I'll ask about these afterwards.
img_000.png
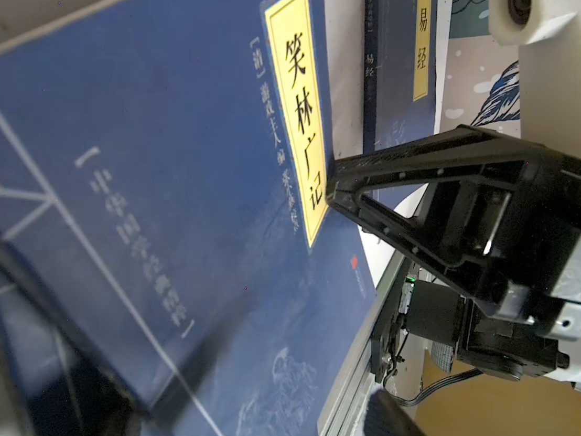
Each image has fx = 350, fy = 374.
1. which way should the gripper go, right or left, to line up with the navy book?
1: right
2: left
2
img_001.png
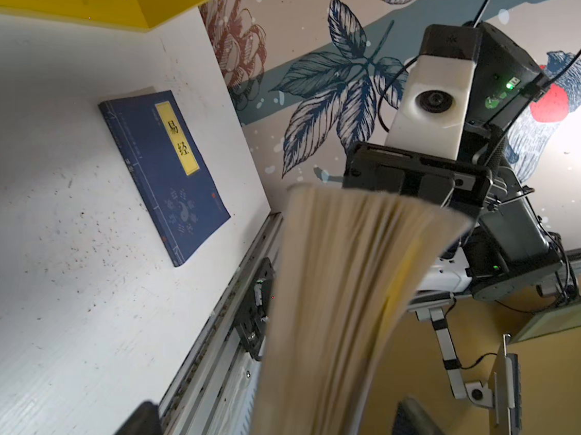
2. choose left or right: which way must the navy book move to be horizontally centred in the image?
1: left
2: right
2
